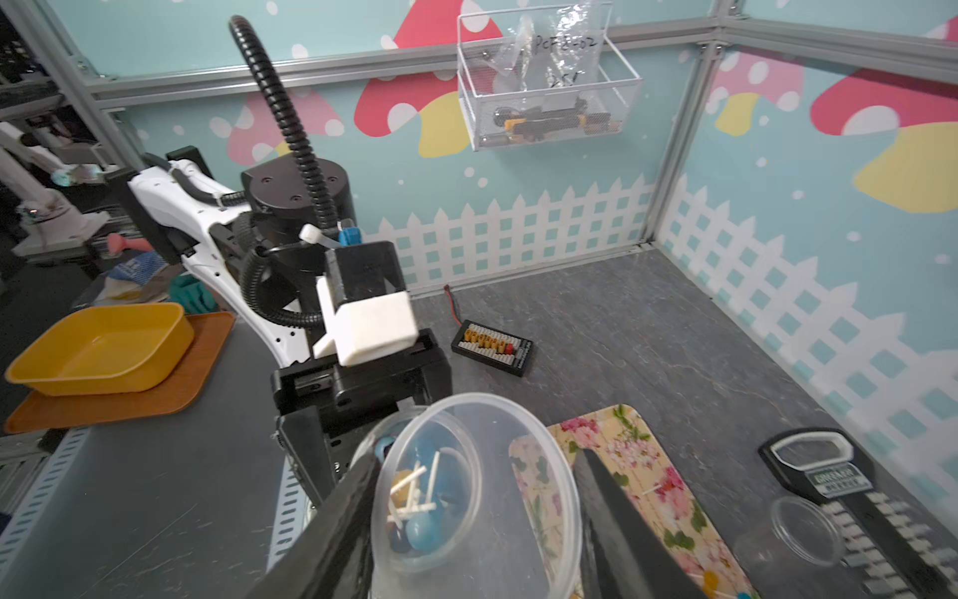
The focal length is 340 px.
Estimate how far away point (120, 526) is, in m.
0.46
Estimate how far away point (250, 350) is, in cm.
66.3
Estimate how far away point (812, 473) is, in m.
0.46
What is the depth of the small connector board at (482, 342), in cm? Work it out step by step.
Real span ≈ 14.4 cm
Opposite edges: (456, 333), (528, 359)
Span in the image = √((528 − 456)² + (359 − 333)²) = 77 px
Distance = focal length × real span / span in the image = 340 × 14.4 / 77 = 63.6 cm
